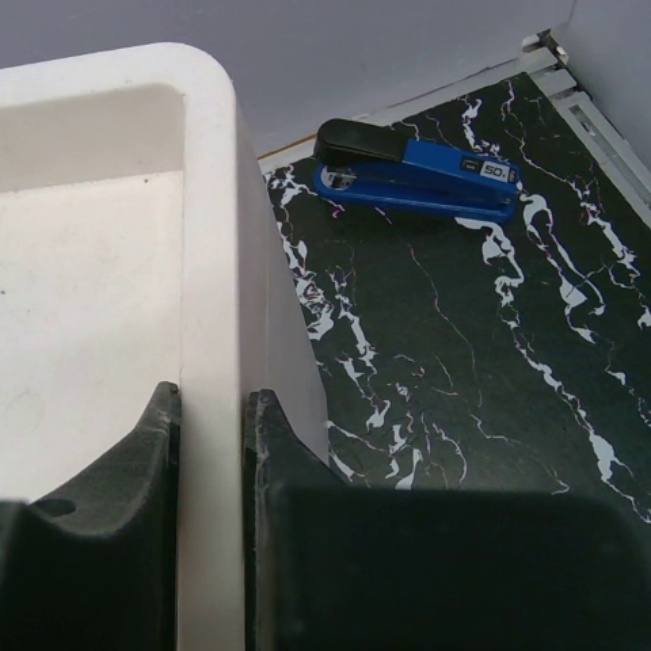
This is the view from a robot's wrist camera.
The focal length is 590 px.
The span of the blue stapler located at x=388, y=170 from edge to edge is 0.049 m.
